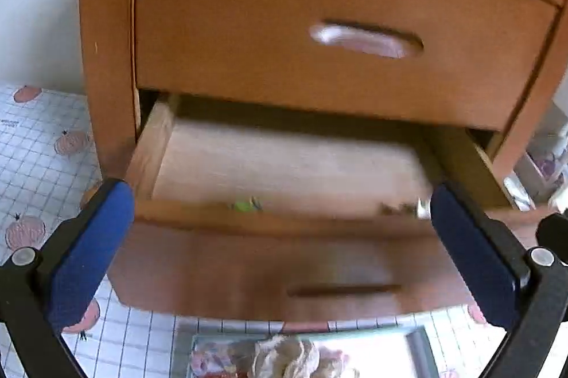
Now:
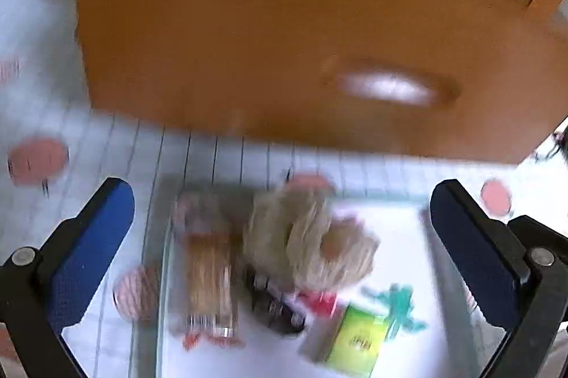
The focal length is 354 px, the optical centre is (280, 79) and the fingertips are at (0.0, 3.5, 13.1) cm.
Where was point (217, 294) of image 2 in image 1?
out of view
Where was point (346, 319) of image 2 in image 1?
out of view
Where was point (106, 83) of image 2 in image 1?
[123, 281]
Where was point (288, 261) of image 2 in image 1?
out of view
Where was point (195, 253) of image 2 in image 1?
out of view
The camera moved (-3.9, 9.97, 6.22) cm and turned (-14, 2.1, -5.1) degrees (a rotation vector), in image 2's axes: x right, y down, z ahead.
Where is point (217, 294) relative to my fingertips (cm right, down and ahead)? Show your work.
Same point in image 1: out of view, so can't triangulate
Depth ~ 24.8 cm
Right of the camera ~ -5.2 cm
Down from the camera ~ 17.7 cm
From the fingertips = (right, down, depth) - fingertips = (-5.2, 17.7, 24.8) - (0.0, 3.5, 13.1) = (-5.2, 14.2, 11.7) cm
If I closed now, would that point be between the fingertips? no
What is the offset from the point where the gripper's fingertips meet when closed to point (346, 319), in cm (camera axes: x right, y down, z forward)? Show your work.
Same point in image 1: out of view, so can't triangulate
Depth ~ 24.9 cm
Right of the camera ~ 5.7 cm
Down from the camera ~ 20.7 cm
From the fingertips = (right, down, depth) - fingertips = (5.7, 20.7, 24.9) - (0.0, 3.5, 13.1) = (5.7, 17.2, 11.8) cm
If I closed now, would that point be between the fingertips? no
